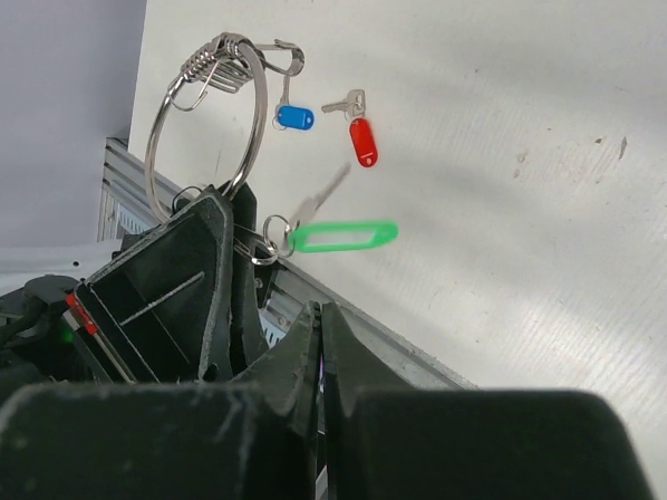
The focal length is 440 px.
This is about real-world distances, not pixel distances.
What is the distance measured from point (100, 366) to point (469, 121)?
32.9 centimetres

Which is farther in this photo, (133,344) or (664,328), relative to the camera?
(664,328)

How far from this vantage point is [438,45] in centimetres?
37.9

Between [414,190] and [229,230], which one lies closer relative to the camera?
[229,230]

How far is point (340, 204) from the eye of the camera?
0.463 m

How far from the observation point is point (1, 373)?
0.750 feet

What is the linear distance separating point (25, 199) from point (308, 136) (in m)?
0.487

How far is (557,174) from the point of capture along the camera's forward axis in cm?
34.1

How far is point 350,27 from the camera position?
42.5 cm

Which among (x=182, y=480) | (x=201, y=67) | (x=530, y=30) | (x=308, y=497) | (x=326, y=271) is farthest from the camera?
(x=326, y=271)

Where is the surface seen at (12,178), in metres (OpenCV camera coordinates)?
(-0.474, -0.106, 0.630)

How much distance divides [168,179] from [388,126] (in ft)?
1.196

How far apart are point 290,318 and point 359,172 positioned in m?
0.202

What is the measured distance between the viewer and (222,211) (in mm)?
158

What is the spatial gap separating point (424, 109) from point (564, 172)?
0.131m

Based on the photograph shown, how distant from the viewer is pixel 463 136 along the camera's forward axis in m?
0.378

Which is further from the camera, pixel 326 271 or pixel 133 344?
pixel 326 271

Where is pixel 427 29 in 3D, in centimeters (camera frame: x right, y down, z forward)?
(8.2, -19.2, 38.2)

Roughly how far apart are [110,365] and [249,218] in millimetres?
97

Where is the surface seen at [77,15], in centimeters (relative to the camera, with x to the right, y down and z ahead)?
(-35.6, -32.6, 59.7)

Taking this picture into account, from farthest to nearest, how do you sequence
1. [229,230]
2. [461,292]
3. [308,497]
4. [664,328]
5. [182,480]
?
[461,292] > [664,328] > [229,230] > [308,497] > [182,480]

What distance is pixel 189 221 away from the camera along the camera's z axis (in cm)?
16.6

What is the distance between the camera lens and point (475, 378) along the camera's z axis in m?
0.404
